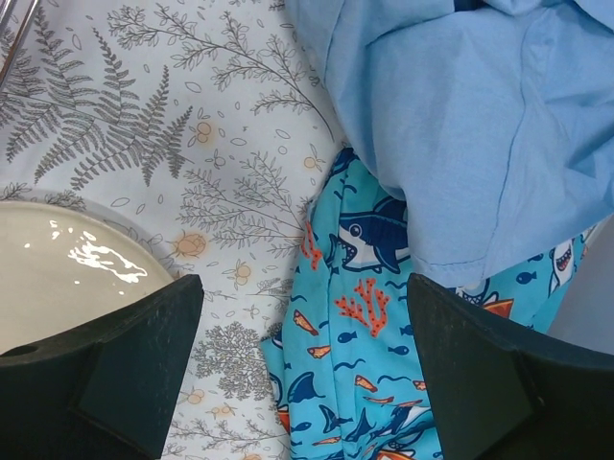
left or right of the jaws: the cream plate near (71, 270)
For the cream plate near (71, 270), it's left.
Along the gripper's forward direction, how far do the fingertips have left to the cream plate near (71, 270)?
65 mm or so.
